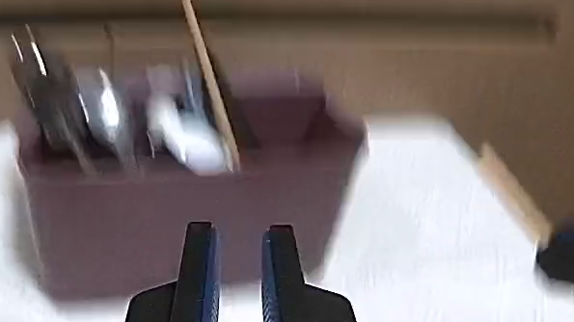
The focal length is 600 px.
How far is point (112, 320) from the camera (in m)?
0.31
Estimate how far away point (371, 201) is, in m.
0.44
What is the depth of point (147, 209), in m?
0.29
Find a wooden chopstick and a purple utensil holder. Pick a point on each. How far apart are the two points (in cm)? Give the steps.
Wooden chopstick: at (202, 54), depth ~ 34.2 cm
Purple utensil holder: at (111, 228), depth ~ 29.1 cm
Offset across the image ~ 10.0 cm
Depth offset = 34.2 - 29.1 = 5.1 cm
Distance = sqrt(offset across the image**2 + depth offset**2) = sqrt(10.0**2 + 5.1**2) = 11.2 cm
